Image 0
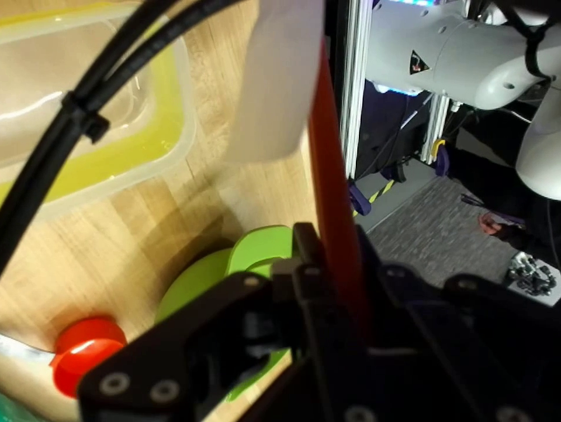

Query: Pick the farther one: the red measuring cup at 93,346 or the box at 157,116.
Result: red measuring cup
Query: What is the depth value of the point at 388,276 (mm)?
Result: 128
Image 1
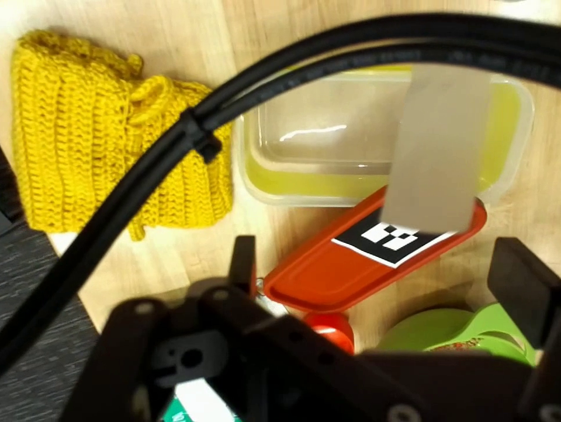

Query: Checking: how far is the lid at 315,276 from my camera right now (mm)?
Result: 471
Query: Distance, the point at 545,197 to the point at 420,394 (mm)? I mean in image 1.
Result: 453
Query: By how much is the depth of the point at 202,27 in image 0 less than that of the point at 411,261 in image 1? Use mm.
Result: 91
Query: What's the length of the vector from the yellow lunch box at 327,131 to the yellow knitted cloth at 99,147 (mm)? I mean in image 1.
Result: 207
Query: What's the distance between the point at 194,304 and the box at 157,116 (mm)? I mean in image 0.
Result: 270
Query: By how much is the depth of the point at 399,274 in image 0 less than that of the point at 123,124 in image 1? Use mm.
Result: 243
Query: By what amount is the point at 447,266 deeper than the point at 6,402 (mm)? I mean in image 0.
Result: 3919
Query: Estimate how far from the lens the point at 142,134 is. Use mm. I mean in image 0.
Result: 353
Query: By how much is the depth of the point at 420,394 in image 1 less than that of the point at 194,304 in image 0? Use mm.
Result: 27
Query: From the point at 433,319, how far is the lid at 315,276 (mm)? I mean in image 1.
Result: 144
